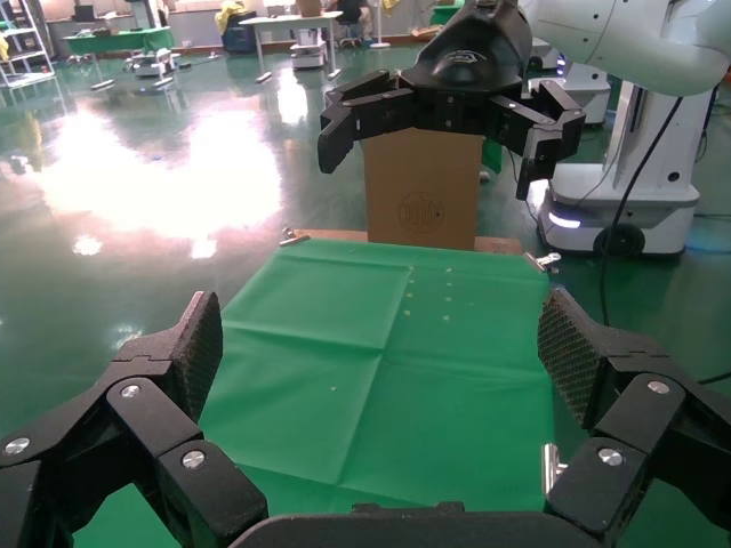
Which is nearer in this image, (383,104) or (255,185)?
(383,104)

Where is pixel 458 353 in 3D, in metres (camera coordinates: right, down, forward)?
(0.149, 0.128, 0.805)

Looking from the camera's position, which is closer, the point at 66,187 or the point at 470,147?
the point at 470,147

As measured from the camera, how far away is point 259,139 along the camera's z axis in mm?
3396

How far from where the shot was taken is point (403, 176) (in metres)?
1.58

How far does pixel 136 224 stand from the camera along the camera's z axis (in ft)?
7.93

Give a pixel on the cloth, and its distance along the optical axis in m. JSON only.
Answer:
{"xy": [376, 367], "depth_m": 0.783}

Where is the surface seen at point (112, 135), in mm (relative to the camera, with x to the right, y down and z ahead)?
(-1818, -997, 3500)

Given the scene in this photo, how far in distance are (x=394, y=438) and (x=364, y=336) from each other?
21.3 cm

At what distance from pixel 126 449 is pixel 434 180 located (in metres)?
1.53

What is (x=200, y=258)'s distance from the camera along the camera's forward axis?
215.5cm

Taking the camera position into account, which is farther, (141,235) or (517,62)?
(141,235)

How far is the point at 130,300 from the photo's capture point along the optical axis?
1903mm

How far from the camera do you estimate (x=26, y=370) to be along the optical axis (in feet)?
5.19

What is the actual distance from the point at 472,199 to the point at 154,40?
15.146ft

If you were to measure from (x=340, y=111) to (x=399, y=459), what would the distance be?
50.1cm

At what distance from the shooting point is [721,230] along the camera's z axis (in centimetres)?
210.8

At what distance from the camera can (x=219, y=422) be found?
0.68 m
